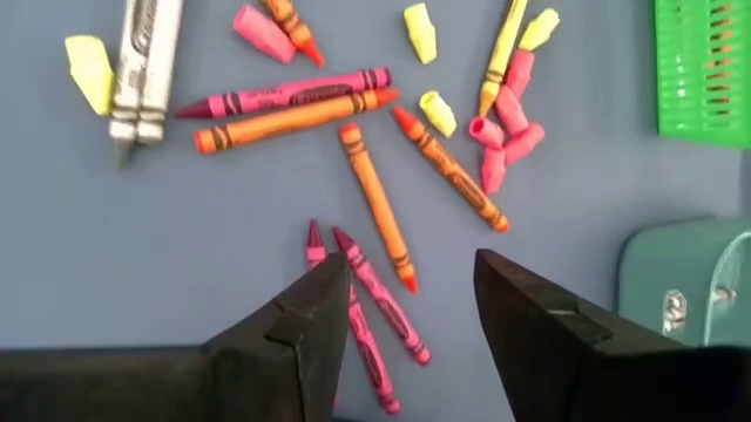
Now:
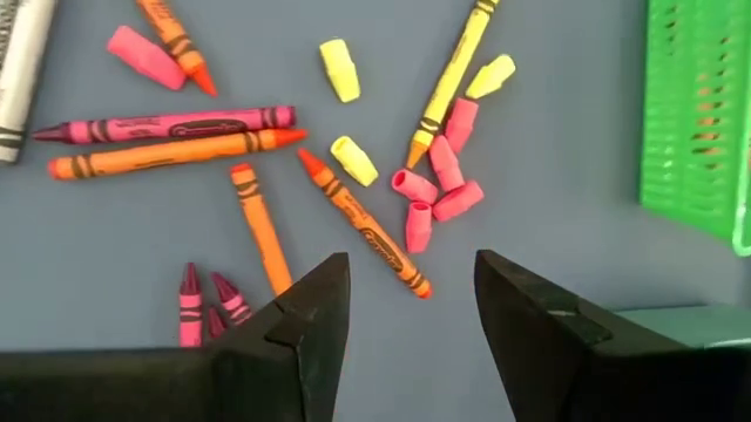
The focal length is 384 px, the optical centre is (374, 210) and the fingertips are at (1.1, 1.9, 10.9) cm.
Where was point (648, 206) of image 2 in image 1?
[665, 133]
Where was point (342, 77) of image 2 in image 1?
[423, 39]
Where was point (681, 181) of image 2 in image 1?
[696, 108]
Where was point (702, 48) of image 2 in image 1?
out of view
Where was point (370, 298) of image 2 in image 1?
[459, 236]
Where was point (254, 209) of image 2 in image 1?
[362, 164]
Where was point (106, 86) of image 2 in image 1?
[230, 63]
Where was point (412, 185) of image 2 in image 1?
[487, 131]
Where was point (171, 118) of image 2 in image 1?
[290, 87]
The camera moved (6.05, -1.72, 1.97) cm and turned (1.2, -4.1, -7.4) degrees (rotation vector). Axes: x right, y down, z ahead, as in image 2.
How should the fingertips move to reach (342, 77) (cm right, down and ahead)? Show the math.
In image 1: (423, 39)
Lens distortion: small
With the camera's turn undone = (423, 39) rotated by (-1.2, 4.1, 7.4) degrees = (472, 56)
Shift in x = 472 − 342 = 130 px
Pixels from centre = 472 − 374 = 98 px
Depth = (focal length × move right − pixels from centre × move ahead) / shift = (384 × 6.05 − 98 × 1.97) / 130 = (2323.2 − 193.06) / 130 = 2130.14 / 130 = 16.4 cm
Right of the camera = (x − centre x) × depth / focal length = (342 − 374) × 16.4 / 384 = -1.4 cm
Down from the camera = (y − centre y) × depth / focal length = (77 − 210) × 16.4 / 384 = -5.7 cm
From the fingertips = (right, down, depth) − fingertips = (-1.4, -5.7, 16.4) − (1.1, 1.9, 10.9) = (-2.5, -7.6, 5.5) cm
Between the fingers? no
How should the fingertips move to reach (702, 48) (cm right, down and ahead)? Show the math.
In image 1: out of view, so can't triangulate
Estimated depth ≈ 17.8 cm
Right of the camera ≈ 15.4 cm
Down from the camera ≈ -7.6 cm
From the fingertips = (right, down, depth) − fingertips = (15.4, -7.6, 17.8) − (1.1, 1.9, 10.9) = (14.3, -9.5, 6.9) cm
Between the fingers? no
